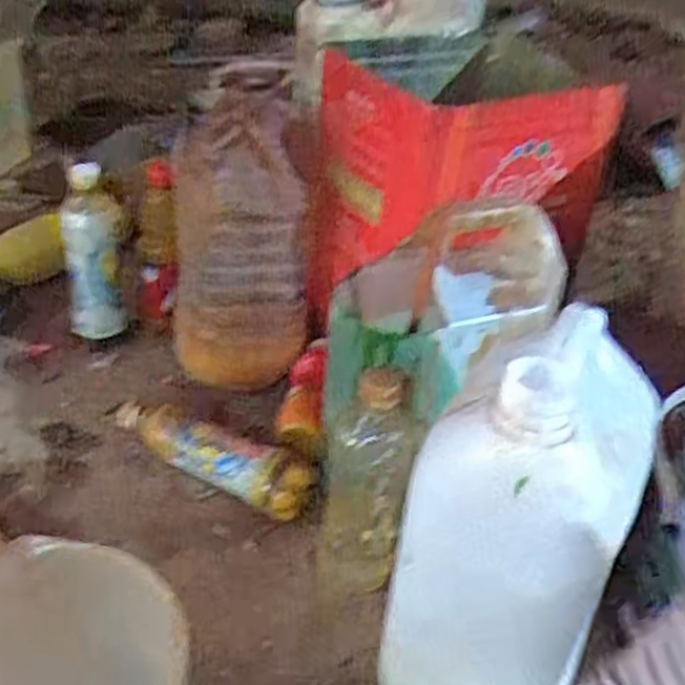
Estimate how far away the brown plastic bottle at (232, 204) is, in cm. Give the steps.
Edge pixels: (241, 62), (239, 390)
Real size ≈ 35.5 cm
Size in the image = √((241 - 239)² + (390 - 62)²) = 328 px
Focal length ≈ 820 px
Depth = focal length · real size / size in the image = 820 · 35.5 / 328 = 88.8 cm
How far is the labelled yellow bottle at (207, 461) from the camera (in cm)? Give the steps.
Edge pixels: (121, 405), (310, 504)
Real size ≈ 20.7 cm
Size in the image = √((310 - 121)² + (504 - 405)²) = 213 px
Depth = focal length · real size / size in the image = 820 · 20.7 / 213 = 79.7 cm
